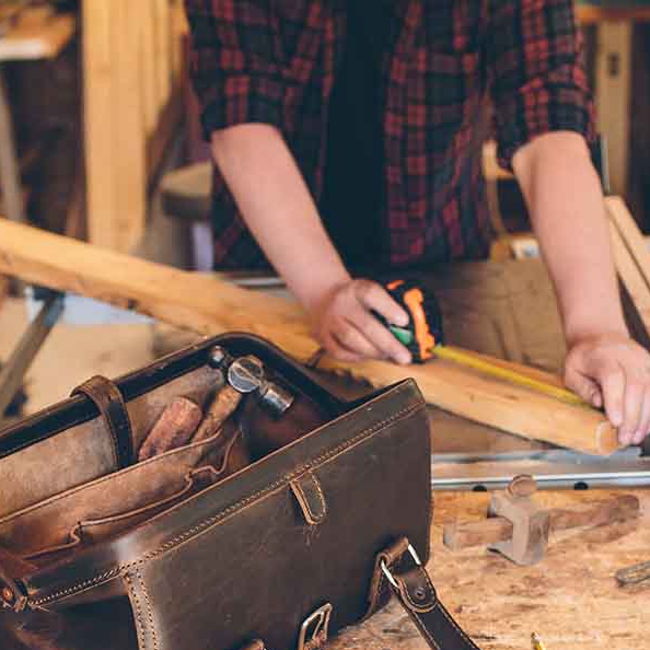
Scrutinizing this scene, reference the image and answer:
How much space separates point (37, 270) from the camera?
81.9 inches

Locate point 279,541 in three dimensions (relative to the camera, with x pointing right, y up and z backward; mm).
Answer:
(-40, -188, -1067)

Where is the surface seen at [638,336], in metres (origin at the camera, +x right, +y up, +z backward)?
(0.44, -0.02, -1.72)

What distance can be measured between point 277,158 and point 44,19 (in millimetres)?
2979

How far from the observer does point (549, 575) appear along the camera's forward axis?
130cm

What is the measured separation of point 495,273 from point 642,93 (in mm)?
3215

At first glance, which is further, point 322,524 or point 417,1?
point 417,1

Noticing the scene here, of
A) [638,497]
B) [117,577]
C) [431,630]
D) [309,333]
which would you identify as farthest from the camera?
[309,333]

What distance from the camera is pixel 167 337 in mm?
2054

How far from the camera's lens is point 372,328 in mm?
1636

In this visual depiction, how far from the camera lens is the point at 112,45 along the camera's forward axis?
4050mm

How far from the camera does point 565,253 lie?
1764 mm

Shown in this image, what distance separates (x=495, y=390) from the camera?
160 centimetres

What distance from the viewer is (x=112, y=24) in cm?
406

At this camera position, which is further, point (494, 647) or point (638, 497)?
point (638, 497)

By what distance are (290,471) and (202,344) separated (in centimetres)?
28

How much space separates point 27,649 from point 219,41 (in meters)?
1.16

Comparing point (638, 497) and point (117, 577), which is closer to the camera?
point (117, 577)

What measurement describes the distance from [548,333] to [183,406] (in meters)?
0.77

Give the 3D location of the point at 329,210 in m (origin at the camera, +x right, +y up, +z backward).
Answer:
(0.01, 0.21, -2.26)

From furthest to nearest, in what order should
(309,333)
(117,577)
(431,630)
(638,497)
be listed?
(309,333), (638,497), (431,630), (117,577)

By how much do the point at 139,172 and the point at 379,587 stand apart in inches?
120

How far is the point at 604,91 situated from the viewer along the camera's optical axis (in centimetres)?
489
